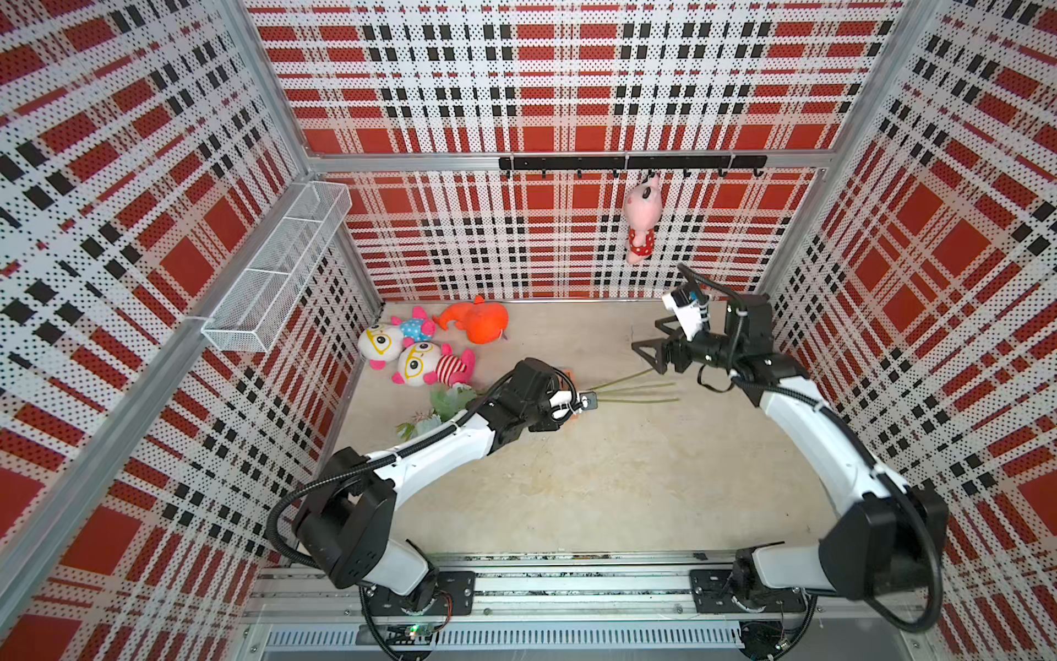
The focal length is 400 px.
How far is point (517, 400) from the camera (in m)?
0.66
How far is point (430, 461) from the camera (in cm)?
50.3
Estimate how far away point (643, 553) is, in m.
0.81
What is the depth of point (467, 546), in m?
0.82
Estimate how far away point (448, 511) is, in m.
0.86
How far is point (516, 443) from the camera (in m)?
0.94
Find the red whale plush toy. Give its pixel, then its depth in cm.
(483, 321), 109.8 cm
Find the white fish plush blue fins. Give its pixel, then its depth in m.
(379, 342), 1.046 m
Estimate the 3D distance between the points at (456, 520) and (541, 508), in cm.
18.3
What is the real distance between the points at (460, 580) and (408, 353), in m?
0.53
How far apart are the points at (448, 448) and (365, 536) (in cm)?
14.3
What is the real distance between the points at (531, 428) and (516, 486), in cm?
17.6
